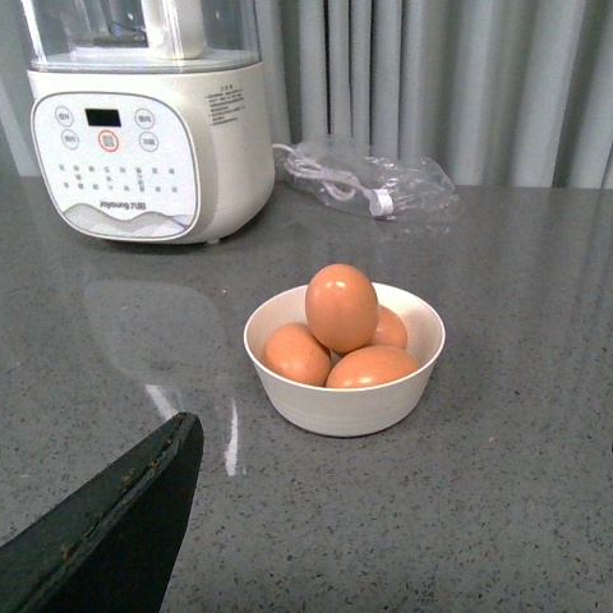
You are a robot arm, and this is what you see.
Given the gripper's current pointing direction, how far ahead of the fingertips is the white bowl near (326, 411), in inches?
approximately 5.2in
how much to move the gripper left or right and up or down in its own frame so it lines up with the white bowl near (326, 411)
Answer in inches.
left: 1.0in, down: 4.4in
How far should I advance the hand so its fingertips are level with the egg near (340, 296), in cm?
approximately 16.8cm
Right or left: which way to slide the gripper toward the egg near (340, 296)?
left
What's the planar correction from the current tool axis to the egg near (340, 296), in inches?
left: 0.7in, down: 2.4in
